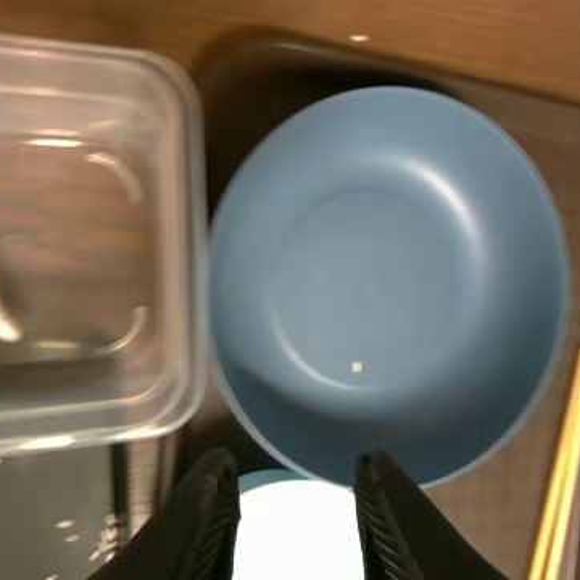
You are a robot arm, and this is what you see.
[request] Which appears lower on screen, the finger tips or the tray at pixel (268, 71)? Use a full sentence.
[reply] In the photo, the finger tips appear lower than the tray at pixel (268, 71).
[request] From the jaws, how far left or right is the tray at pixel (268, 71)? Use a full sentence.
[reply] Lining my fingers up with the tray at pixel (268, 71) takes a sideways move of 16 millimetres to the left.
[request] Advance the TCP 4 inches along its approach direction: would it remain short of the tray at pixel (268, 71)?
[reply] yes
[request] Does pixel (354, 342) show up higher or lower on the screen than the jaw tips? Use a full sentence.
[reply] In the frame, pixel (354, 342) appears higher than the jaw tips.
